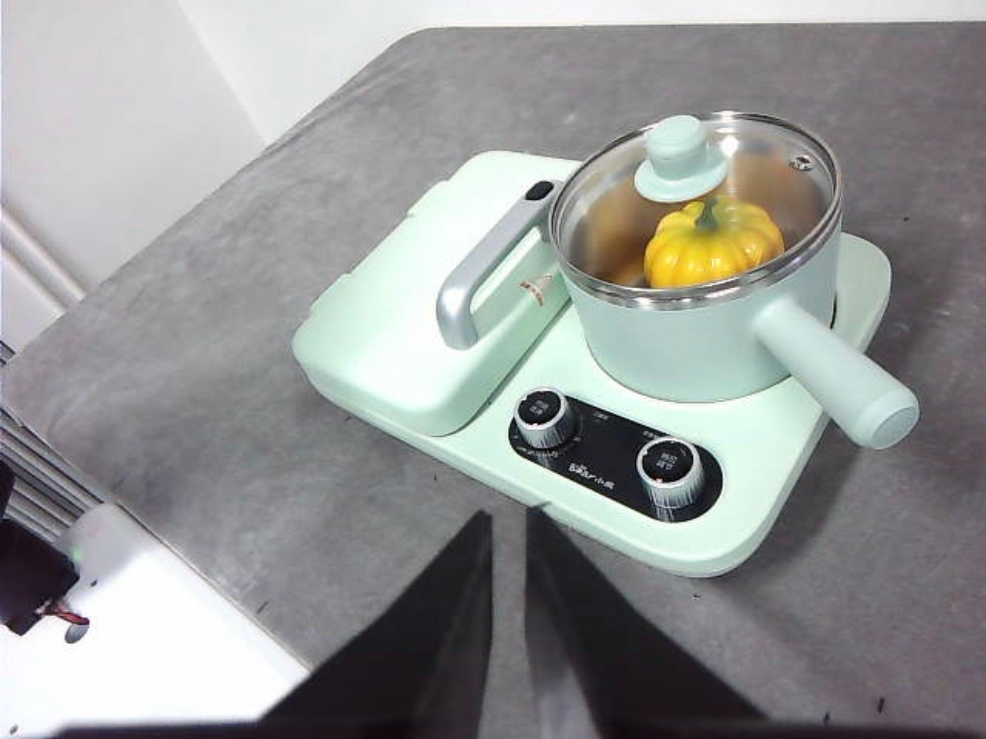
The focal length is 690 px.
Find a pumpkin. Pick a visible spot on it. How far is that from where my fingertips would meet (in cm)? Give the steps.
Where the fingertips would meet: at (510, 534), depth: about 12.3 cm
Pumpkin: at (714, 242), depth: about 41.0 cm
Forward = object depth - fingertip depth = 41.0 - 12.3 = 28.7 cm
Right of the fingertips: about 12.2 cm
Down from the fingertips: about -10.3 cm
Total distance = sqrt(forward^2 + right^2 + down^2) = sqrt(28.7^2 + 12.2^2 + (-10.3)^2) = 32.8 cm
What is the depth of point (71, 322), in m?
0.80
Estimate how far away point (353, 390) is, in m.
0.46
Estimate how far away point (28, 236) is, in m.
1.32
